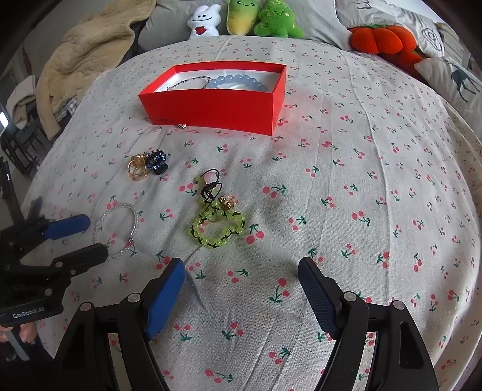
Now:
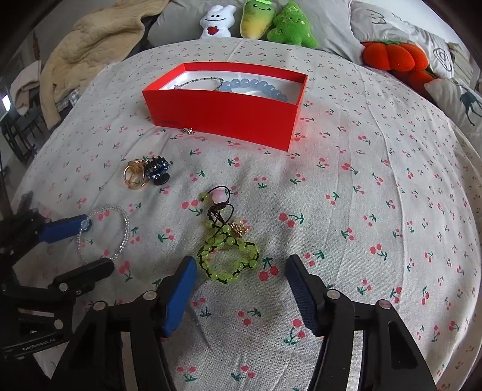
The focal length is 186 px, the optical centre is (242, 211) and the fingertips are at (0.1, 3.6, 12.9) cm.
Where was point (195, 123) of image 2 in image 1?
[187, 119]
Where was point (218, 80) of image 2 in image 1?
[206, 78]
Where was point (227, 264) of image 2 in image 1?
[218, 232]
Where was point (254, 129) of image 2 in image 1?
[240, 119]
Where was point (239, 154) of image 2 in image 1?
[226, 141]
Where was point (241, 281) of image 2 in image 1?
[231, 246]
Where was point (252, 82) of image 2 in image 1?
[236, 77]
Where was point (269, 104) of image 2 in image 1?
[251, 95]
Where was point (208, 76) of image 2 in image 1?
[197, 76]
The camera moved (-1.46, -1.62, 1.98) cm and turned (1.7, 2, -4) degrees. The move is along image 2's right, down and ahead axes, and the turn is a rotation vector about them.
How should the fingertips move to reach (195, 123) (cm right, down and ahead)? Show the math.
Same point in image 1: (187, 119)
Lens distortion: too large to triangulate
Depth by eye ≈ 18.6 cm
Right of the camera ≈ -5.2 cm
Down from the camera ≈ -9.9 cm
Offset = (right, down, depth) - fingertips = (-5.2, -9.9, 18.6) - (0.1, 3.6, 12.9) = (-5.3, -13.5, 5.7) cm
Would the fingertips close on that exact spot? no
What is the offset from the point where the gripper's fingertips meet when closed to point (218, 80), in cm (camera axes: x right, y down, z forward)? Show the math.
Same point in image 1: (206, 78)
Lens distortion: too large to triangulate
Depth by eye ≈ 19.3 cm
Right of the camera ≈ -3.0 cm
Down from the camera ≈ -16.9 cm
Offset = (right, down, depth) - fingertips = (-3.0, -16.9, 19.3) - (0.1, 3.6, 12.9) = (-3.1, -20.5, 6.4) cm
Would the fingertips close on that exact spot? no
